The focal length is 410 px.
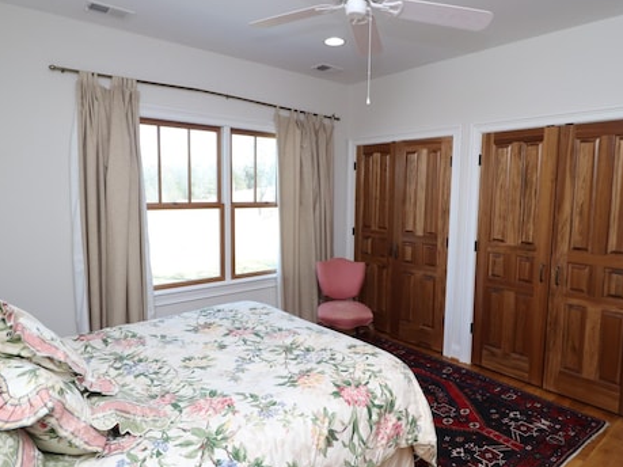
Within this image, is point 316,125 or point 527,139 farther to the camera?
point 316,125

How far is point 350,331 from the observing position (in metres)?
4.39

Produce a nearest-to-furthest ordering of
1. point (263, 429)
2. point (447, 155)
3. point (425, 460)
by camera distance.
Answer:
point (263, 429), point (425, 460), point (447, 155)

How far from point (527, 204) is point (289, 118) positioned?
2.29m

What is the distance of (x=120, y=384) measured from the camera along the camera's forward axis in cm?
173

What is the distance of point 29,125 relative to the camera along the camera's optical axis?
2.85m

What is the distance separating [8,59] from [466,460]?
3791 millimetres

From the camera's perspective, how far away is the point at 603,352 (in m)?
2.95

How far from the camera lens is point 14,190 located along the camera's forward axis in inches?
111

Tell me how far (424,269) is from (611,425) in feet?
6.01

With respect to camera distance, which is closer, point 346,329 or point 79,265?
point 79,265

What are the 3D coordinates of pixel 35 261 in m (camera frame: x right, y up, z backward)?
(-1.94, -0.20, -2.92)

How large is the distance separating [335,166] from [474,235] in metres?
1.72

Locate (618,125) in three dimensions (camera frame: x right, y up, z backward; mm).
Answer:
(2081, 731, -2829)

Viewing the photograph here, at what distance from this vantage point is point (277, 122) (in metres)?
4.06

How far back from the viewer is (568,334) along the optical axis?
3113 millimetres

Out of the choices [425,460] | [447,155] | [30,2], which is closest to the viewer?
[425,460]

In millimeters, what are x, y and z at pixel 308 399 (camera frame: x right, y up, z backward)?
(-11, -650, -1610)

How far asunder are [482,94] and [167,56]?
2645 millimetres

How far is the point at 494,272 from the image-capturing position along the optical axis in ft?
11.6

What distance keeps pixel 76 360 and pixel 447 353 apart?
3.31 metres

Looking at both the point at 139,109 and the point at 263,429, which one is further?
the point at 139,109

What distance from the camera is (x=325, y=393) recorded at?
1669 mm
